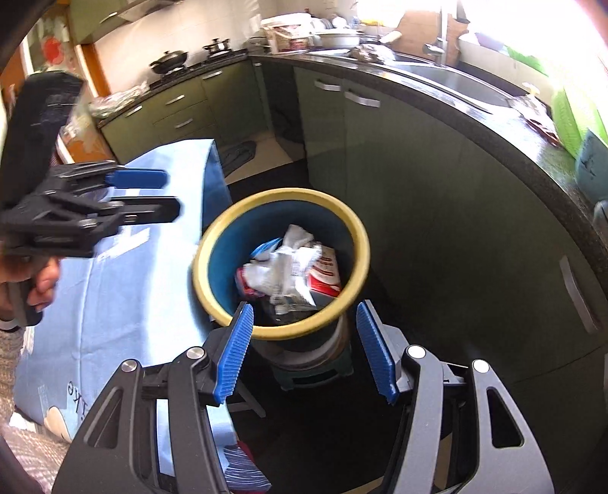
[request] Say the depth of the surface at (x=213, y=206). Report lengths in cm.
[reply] 62 cm.
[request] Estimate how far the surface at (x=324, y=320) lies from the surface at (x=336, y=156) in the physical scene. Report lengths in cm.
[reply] 70 cm.
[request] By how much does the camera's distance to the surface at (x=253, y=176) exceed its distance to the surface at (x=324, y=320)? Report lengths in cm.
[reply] 126 cm.
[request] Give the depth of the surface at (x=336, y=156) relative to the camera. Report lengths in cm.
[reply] 79 cm.
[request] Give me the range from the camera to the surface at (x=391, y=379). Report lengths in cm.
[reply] 7 cm.
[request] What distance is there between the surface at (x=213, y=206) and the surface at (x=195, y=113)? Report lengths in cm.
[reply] 134 cm.
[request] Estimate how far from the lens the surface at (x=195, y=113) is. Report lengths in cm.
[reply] 142 cm.
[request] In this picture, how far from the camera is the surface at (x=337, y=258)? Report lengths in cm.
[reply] 37 cm.
